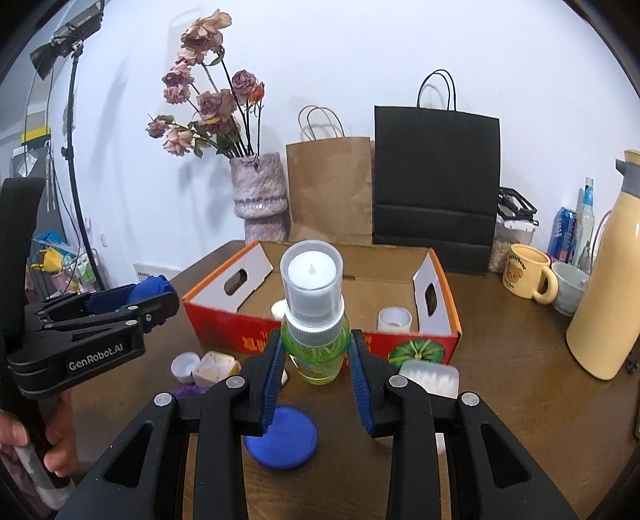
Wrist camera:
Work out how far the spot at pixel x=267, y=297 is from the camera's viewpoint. 41.2 centimetres
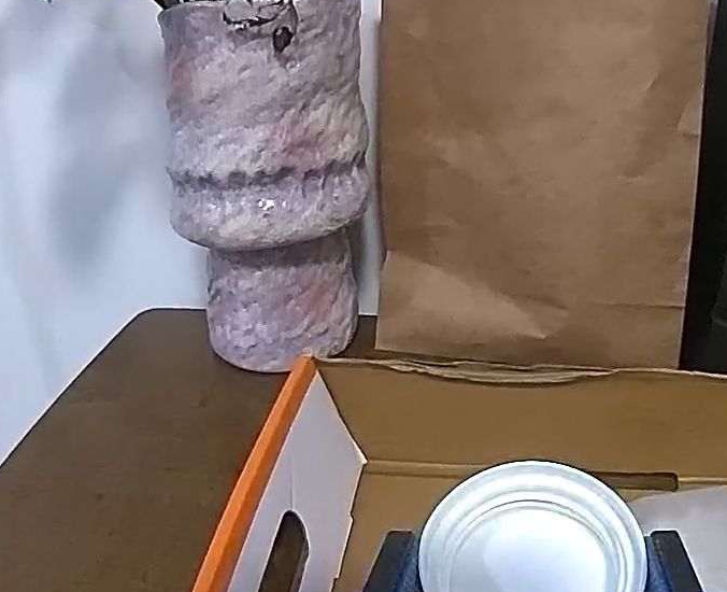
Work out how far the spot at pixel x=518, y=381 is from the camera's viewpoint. 30.3 centimetres
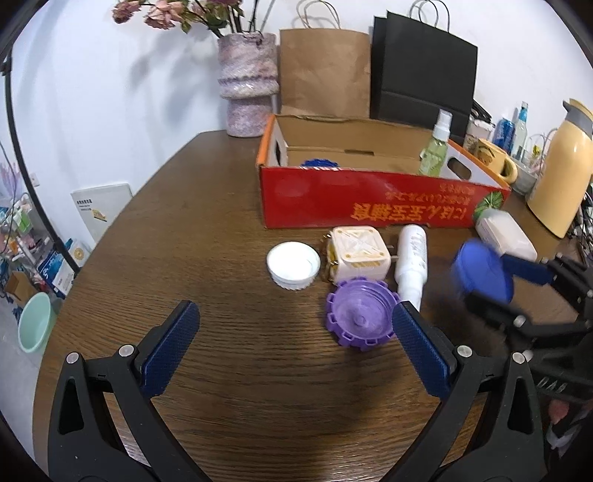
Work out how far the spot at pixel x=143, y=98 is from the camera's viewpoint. 46.0 centimetres
